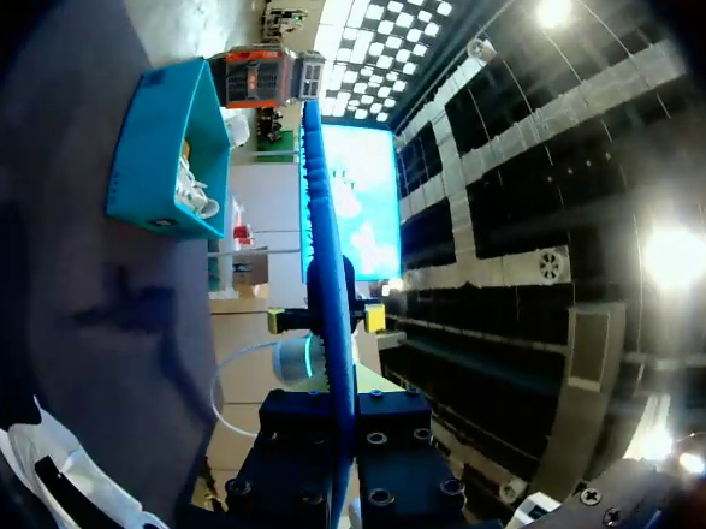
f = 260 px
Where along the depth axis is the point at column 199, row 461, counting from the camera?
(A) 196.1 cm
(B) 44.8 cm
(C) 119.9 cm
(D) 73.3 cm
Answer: (B) 44.8 cm
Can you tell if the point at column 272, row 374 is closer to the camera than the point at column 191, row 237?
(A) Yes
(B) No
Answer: (B) No
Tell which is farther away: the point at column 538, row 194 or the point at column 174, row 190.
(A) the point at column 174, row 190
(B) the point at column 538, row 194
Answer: (B) the point at column 538, row 194
